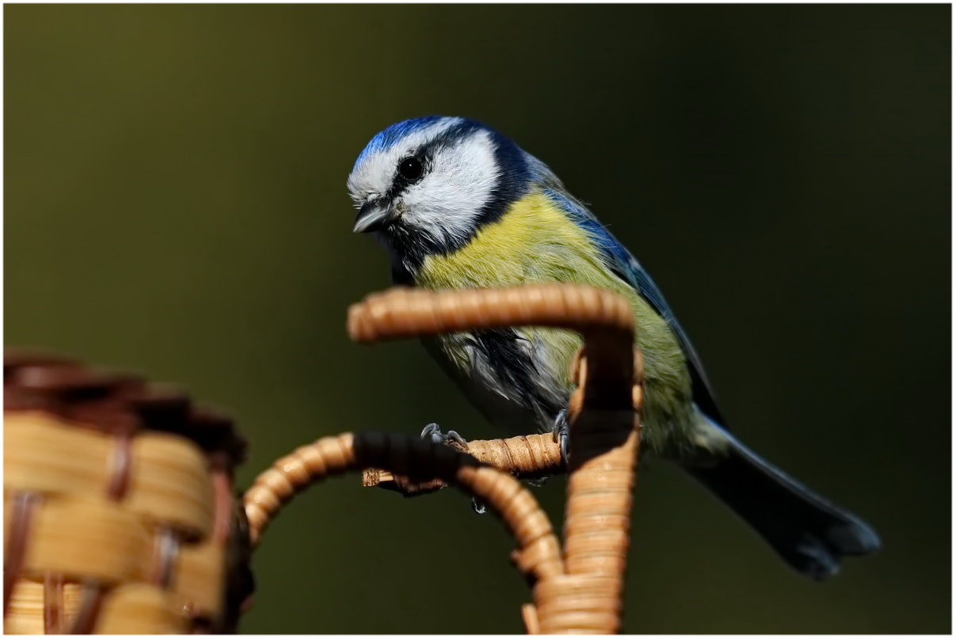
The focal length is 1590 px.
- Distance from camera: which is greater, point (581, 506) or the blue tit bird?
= blue tit bird
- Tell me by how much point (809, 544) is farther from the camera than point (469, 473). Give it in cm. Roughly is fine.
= 12
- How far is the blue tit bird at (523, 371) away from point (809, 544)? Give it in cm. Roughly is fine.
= 7
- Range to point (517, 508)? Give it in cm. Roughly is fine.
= 16
